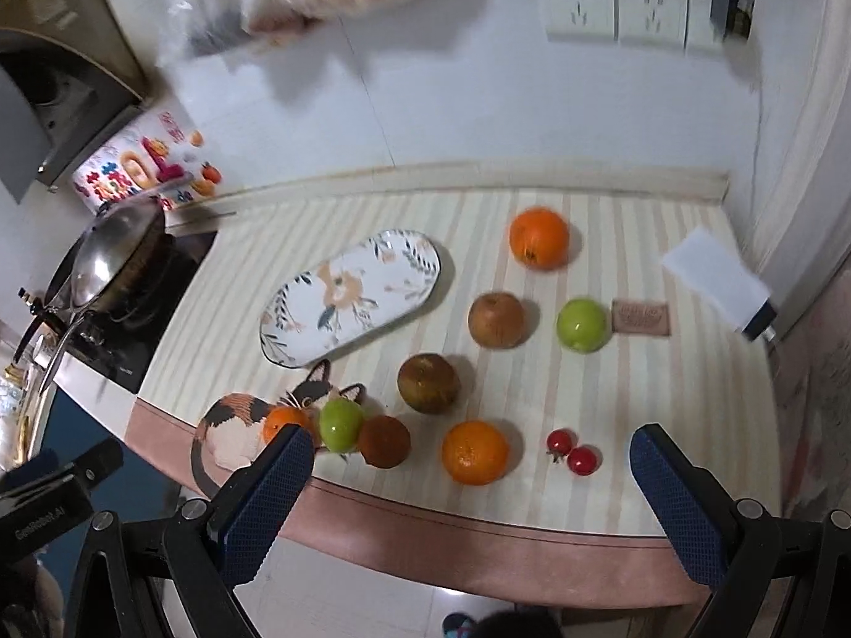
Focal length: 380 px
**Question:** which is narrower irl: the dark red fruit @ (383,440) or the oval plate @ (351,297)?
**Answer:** the dark red fruit

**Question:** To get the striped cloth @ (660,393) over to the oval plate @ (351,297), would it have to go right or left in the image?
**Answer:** left

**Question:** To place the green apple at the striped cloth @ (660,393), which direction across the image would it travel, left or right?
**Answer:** right

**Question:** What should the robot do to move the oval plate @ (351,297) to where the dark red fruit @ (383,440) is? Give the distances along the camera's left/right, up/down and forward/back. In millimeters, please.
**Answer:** right by 83 mm, down by 147 mm, back by 168 mm

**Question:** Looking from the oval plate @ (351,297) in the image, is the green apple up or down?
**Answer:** down

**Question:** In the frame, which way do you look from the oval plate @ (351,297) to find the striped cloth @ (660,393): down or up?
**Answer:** down

